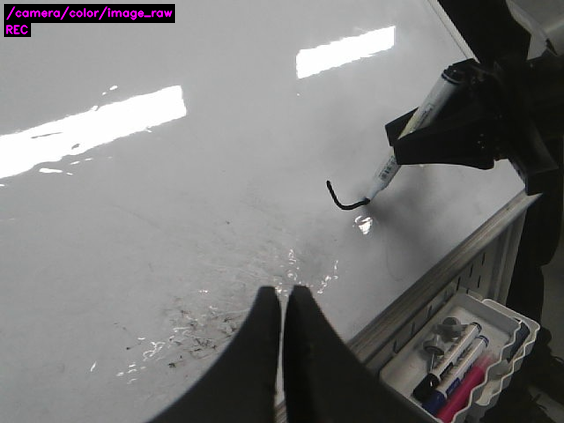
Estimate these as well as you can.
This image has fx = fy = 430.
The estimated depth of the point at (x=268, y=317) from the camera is 3.7 inches.
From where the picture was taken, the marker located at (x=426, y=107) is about 13.3 inches away.
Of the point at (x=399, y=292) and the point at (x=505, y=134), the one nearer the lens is the point at (x=505, y=134).
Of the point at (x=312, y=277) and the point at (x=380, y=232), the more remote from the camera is the point at (x=380, y=232).
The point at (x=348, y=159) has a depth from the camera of 15.9 inches.
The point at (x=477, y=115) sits 12.6 inches from the camera.
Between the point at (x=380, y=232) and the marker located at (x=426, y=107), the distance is 4.6 inches.
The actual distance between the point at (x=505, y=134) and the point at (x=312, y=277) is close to 6.9 inches.
